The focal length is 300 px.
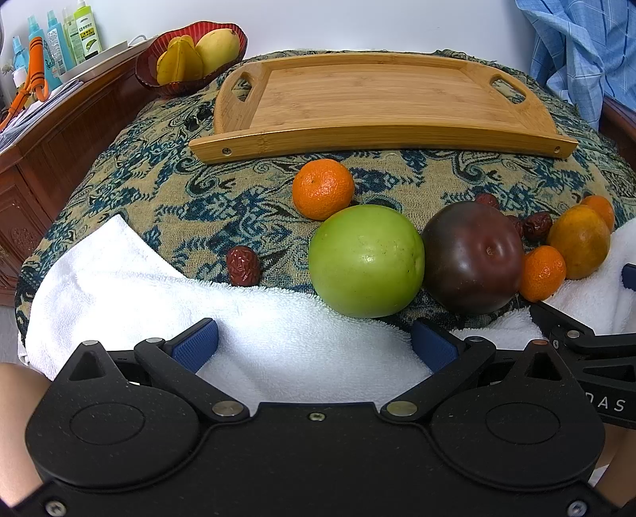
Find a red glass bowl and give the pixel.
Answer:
(151,69)

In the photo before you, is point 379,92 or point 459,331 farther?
point 379,92

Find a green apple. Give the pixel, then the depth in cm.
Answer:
[366,261], 12.9 cm

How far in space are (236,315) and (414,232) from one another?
10.2cm

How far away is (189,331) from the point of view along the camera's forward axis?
11.8cm

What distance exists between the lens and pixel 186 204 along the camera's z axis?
221mm

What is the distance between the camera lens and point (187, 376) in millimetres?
72

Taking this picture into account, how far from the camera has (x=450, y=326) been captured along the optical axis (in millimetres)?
152

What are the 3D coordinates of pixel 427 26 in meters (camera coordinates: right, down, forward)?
(0.275, -0.561, 0.543)

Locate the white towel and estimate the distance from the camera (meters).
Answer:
[158,294], 0.163 meters

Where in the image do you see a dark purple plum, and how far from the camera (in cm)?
(472, 257), 13.3 cm

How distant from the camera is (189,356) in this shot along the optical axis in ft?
0.357

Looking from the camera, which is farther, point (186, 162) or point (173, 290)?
point (186, 162)

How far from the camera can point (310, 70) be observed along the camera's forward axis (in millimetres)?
371

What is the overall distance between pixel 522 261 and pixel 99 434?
7.34 inches

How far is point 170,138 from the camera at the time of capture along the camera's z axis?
299mm

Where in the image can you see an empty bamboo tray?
(369, 139)

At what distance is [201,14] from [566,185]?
0.798 metres

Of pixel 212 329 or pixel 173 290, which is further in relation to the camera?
pixel 173 290

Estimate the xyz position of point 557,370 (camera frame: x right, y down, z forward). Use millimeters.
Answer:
(74, 36, 63)

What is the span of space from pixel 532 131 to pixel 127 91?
0.640 meters

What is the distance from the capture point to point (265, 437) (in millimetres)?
52
